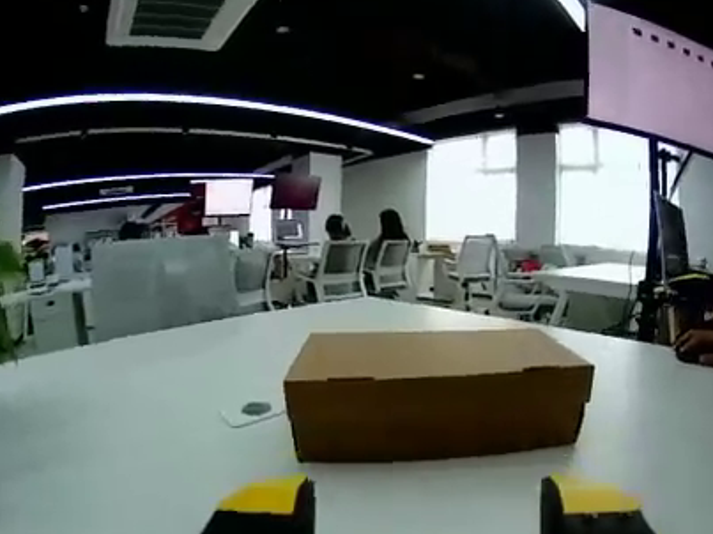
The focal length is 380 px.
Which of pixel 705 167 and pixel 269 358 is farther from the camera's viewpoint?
pixel 705 167

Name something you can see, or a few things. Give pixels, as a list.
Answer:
- white bench [91, 472]

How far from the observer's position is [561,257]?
3.929 m

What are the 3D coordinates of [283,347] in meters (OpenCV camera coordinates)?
(-0.146, 0.155, 0.718)

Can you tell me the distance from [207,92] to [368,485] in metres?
4.193

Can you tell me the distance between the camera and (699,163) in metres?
2.927

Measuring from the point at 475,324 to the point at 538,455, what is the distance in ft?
1.844

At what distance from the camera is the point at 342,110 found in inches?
189.73

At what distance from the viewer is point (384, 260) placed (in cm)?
389.5

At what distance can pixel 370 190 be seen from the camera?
7.025 metres

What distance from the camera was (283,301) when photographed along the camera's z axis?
352.1 centimetres

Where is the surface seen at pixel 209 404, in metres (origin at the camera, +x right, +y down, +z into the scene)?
(-0.209, 0.179, 0.462)

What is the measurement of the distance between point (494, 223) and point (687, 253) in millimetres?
4702

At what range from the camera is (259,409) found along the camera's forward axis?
44.7 cm

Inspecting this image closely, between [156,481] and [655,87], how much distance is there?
1233 millimetres

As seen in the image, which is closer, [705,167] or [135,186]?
[705,167]

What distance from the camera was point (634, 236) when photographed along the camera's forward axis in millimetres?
3773

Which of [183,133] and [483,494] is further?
[183,133]
